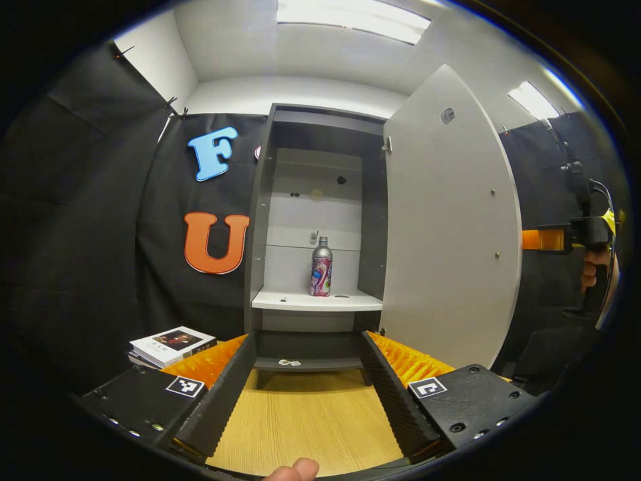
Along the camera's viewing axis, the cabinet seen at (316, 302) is 20.0 in out.
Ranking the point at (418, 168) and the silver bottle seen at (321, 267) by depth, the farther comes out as the silver bottle seen at (321, 267).
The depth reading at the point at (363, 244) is 29.1 in.
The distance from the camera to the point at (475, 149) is 9.1 in.
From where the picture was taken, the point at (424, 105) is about 13.4 in away.
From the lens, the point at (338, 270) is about 29.6 in away.
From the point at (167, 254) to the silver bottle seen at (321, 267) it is 26.7 in.
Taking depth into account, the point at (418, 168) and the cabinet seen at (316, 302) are 16.7 in apart.
